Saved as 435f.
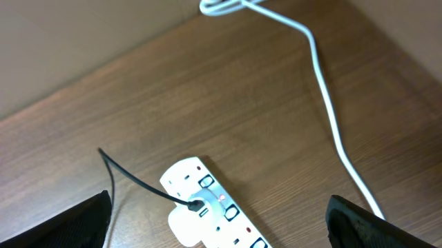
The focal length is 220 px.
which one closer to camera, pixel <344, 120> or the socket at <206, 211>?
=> the socket at <206, 211>
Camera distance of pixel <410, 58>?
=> approx. 13.9 inches
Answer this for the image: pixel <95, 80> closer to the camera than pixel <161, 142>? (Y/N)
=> N
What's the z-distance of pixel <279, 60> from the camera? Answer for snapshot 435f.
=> approx. 15.3 inches
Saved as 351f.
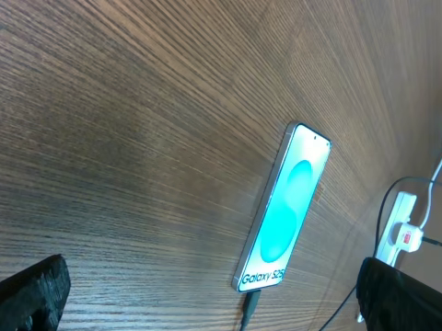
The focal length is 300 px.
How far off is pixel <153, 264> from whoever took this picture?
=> approx. 6.9 inches
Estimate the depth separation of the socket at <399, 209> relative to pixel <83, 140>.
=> approx. 17.8 inches
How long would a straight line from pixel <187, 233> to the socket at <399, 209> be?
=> approx. 21.2 inches
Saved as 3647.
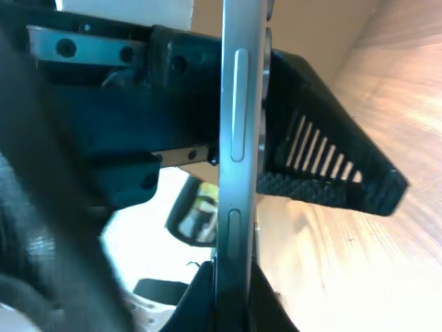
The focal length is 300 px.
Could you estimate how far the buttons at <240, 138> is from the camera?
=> approx. 2.4 inches
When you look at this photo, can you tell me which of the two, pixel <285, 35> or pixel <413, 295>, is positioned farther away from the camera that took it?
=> pixel <285, 35>
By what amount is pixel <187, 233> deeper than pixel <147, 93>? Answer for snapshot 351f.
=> approx. 1.9 inches
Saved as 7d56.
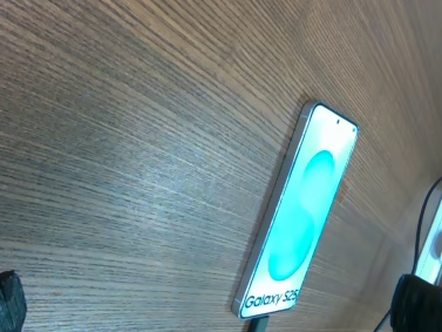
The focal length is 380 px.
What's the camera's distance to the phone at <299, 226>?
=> approx. 10.2 inches
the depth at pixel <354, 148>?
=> approx. 12.1 inches
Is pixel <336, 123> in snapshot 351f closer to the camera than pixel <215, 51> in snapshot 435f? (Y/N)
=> Y
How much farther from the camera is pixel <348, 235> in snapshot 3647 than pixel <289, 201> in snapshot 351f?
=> 5.9 inches
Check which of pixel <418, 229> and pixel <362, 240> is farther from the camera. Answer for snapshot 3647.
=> pixel <362, 240>
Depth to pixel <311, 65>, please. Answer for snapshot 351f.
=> approx. 9.3 inches
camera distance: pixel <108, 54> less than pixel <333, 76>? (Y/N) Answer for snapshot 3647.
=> Y
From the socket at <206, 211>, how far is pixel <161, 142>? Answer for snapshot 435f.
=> approx. 5.9 inches
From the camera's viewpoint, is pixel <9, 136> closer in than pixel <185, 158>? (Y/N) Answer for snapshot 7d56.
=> Y
